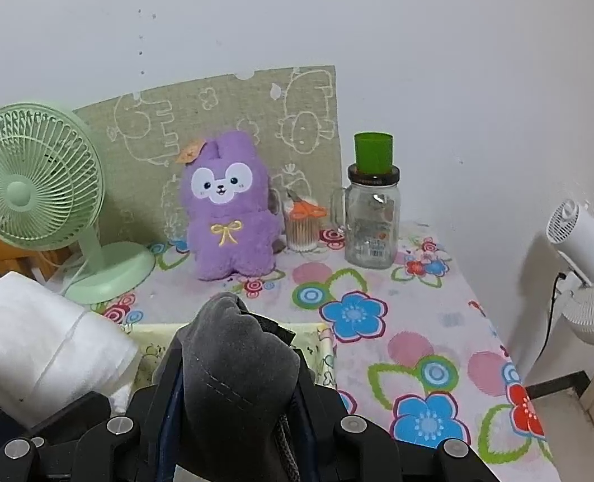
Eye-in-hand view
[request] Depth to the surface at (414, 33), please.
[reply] Roughly 461 mm from the viewpoint.
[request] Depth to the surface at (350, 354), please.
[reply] Roughly 352 mm from the viewpoint.
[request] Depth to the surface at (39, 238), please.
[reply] Roughly 362 mm from the viewpoint.
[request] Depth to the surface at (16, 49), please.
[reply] Roughly 402 mm from the viewpoint.
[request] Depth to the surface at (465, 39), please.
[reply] Roughly 461 mm from the viewpoint.
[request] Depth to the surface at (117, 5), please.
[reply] Roughly 405 mm from the viewpoint.
